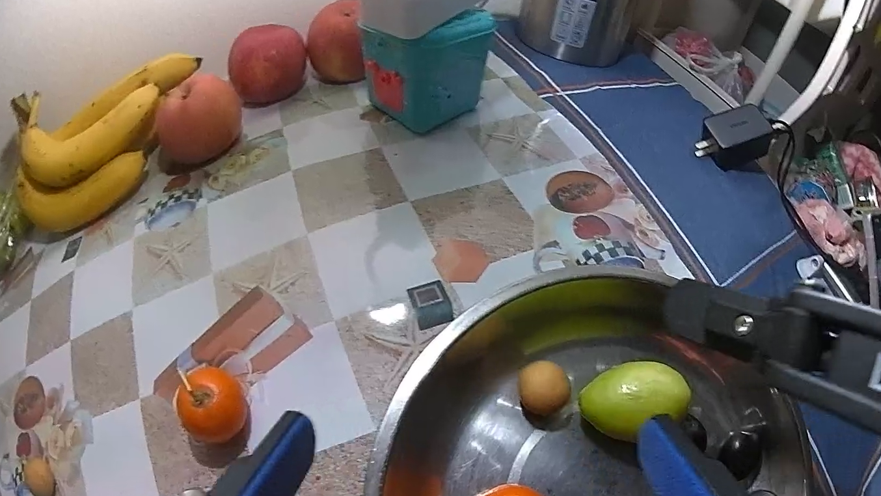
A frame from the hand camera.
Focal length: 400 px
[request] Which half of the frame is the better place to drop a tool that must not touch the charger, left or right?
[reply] Left.
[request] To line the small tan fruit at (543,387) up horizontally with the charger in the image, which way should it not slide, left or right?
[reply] Left.
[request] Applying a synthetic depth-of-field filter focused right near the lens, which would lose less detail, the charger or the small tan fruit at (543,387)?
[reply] The small tan fruit.
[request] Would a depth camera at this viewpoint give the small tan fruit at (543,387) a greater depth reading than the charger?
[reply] No.
